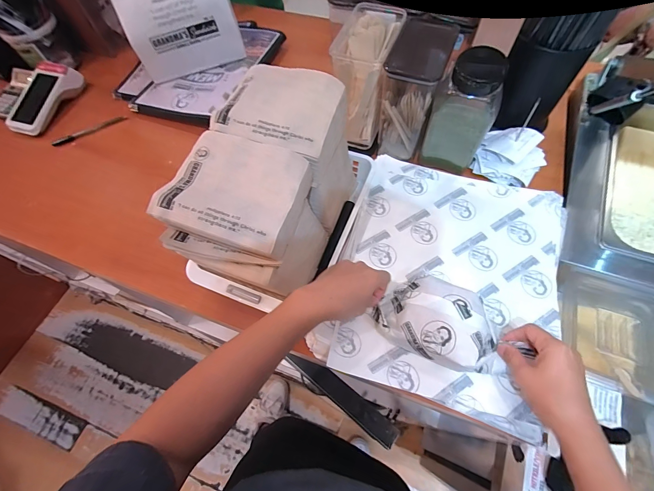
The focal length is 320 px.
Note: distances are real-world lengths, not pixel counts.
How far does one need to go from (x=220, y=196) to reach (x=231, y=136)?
81 mm

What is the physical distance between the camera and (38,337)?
1.268 metres

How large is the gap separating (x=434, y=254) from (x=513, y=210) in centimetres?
15.8

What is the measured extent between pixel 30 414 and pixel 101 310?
0.414 metres

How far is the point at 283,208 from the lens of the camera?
338 millimetres

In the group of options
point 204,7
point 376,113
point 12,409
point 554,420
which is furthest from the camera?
point 12,409

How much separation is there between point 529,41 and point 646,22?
0.503m

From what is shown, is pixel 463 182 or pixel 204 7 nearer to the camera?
pixel 463 182

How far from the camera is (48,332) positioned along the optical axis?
4.181 feet

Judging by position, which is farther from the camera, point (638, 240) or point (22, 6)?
point (22, 6)

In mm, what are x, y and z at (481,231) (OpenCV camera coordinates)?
(244, -22, 500)

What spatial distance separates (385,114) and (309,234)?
0.248m

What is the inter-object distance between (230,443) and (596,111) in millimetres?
1364

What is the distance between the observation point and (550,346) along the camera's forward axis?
351 millimetres

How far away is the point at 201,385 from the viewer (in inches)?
12.01

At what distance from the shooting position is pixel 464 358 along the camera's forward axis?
1.234 ft

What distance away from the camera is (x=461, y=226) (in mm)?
505

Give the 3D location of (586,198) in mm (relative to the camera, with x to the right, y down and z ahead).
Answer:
(432, -78, 528)

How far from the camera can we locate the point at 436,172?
0.560 meters

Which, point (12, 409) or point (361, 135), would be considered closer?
point (361, 135)

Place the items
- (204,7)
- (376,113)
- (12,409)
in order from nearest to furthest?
(376,113), (204,7), (12,409)

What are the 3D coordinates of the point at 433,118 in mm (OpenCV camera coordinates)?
(166, -197, 490)

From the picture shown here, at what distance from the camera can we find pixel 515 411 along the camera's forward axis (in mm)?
381
